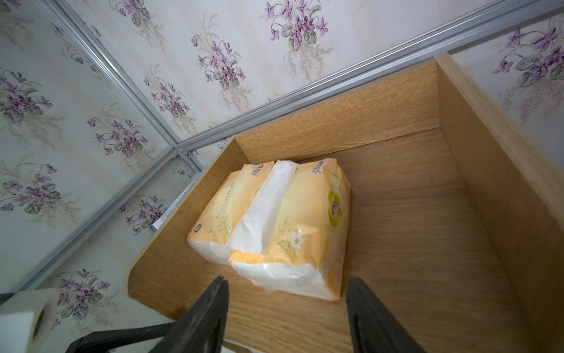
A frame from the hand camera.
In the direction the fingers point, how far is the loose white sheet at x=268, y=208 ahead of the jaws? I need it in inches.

3.8

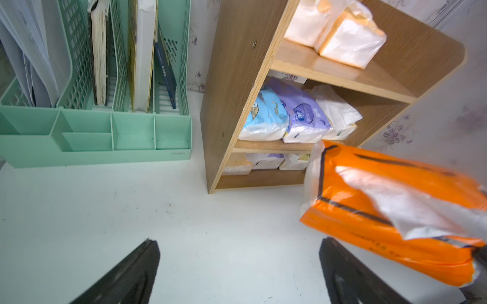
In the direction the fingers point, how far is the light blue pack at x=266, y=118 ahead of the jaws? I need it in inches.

8.8

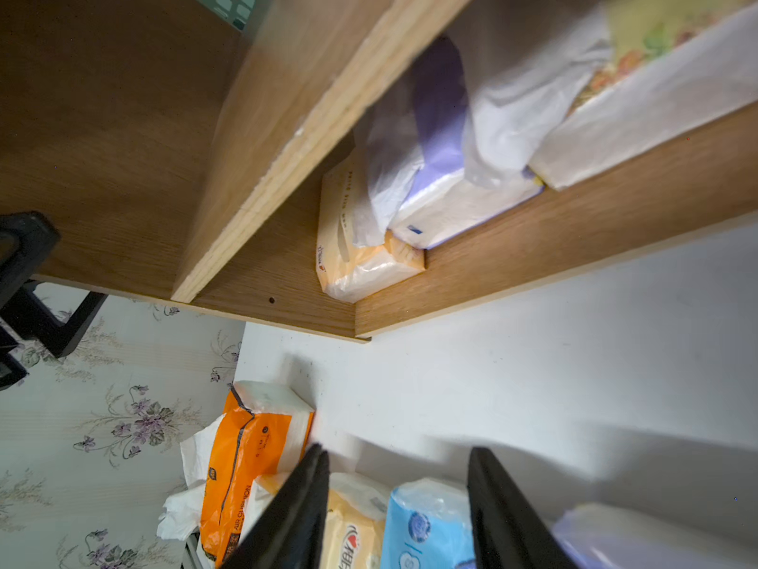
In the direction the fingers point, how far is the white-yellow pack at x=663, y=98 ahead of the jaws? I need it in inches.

3.2

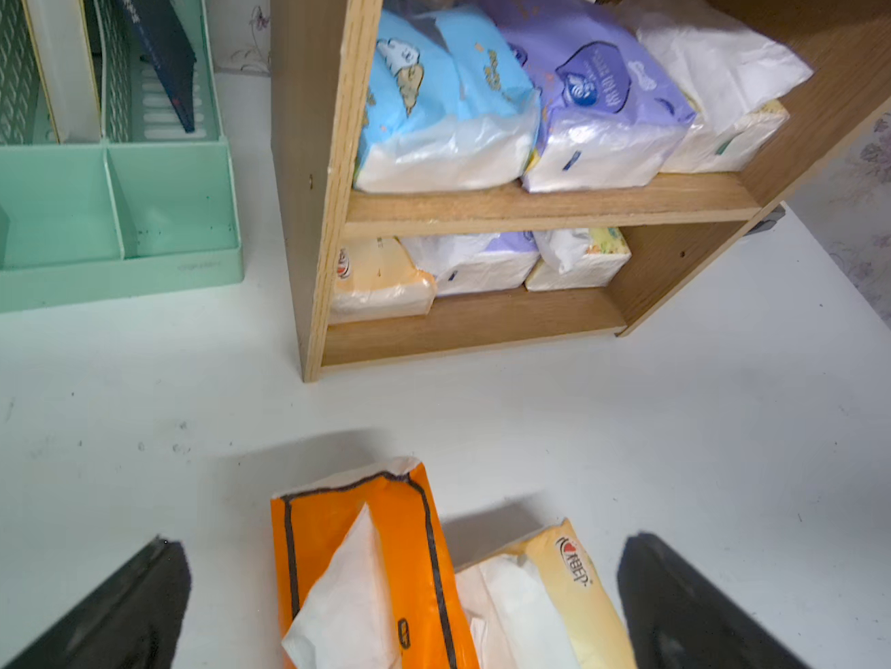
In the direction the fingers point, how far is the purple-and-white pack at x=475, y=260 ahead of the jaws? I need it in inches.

11.1

